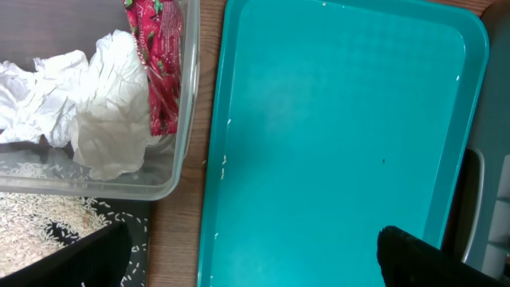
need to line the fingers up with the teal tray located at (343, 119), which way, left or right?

right

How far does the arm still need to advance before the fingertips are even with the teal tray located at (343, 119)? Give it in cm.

21.1 centimeters

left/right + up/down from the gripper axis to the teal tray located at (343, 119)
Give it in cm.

right 10.2 centimeters and down 3.4 centimeters

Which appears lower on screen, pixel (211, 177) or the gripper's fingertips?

the gripper's fingertips

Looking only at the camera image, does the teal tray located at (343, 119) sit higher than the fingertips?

yes

